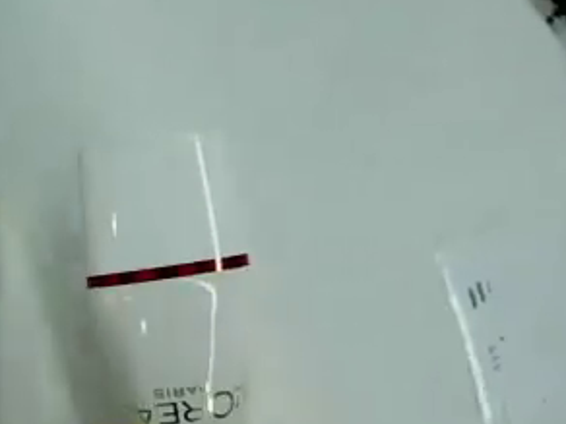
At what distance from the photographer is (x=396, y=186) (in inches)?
9.37

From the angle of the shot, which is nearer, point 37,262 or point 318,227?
point 37,262

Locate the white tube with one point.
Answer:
(163, 302)

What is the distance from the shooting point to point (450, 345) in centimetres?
21.9

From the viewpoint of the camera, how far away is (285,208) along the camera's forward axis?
20.0cm

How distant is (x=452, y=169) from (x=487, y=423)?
0.553ft

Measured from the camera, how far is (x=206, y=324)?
0.10 meters

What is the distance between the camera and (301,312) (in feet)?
0.61

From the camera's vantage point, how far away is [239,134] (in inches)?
8.04

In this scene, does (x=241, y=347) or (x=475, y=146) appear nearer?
(x=241, y=347)

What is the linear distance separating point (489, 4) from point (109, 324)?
57.5 cm

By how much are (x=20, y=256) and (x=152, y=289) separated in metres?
0.09

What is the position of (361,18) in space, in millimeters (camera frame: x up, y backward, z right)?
(149, -290, 66)

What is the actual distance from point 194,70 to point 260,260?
0.11 metres

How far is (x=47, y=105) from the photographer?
0.17 m

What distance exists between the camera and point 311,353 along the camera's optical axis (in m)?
0.18

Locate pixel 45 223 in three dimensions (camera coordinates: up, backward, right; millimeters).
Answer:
(-3, -150, -98)

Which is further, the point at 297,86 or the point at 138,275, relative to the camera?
the point at 297,86
